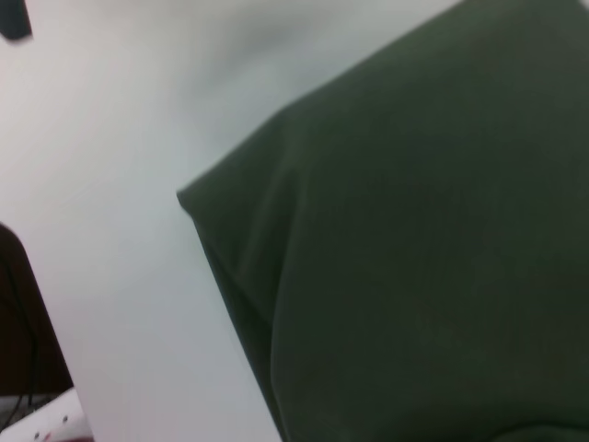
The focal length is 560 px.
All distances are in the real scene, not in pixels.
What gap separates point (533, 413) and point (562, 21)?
0.185 metres

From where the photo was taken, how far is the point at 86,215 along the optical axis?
1.248 feet

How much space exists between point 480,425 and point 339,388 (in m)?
0.065

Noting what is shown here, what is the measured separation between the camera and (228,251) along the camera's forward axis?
0.308 m

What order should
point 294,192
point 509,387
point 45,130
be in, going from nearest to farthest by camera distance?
point 509,387
point 294,192
point 45,130

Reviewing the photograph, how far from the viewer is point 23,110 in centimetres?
41.8

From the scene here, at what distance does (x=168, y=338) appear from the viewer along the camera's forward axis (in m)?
0.336

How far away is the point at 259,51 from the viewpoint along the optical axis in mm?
377

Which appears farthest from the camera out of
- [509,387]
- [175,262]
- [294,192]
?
[175,262]

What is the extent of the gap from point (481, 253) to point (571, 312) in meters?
0.044

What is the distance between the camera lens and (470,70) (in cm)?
27.9

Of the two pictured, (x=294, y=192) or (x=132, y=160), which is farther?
(x=132, y=160)

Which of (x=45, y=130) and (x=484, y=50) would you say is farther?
(x=45, y=130)

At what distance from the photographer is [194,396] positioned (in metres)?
0.323

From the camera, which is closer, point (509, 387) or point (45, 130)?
point (509, 387)

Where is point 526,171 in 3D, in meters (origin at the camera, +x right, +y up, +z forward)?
(0.106, 0.024, 0.262)

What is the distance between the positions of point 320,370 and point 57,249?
8.15 inches

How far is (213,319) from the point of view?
33.3 cm

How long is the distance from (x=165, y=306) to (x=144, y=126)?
0.129m

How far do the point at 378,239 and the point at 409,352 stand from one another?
5.4 centimetres

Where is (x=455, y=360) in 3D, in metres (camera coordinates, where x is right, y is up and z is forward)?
(0.069, -0.062, 0.251)

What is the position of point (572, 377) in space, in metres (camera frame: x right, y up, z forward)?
(0.116, -0.066, 0.238)

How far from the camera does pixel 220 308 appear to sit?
0.334m
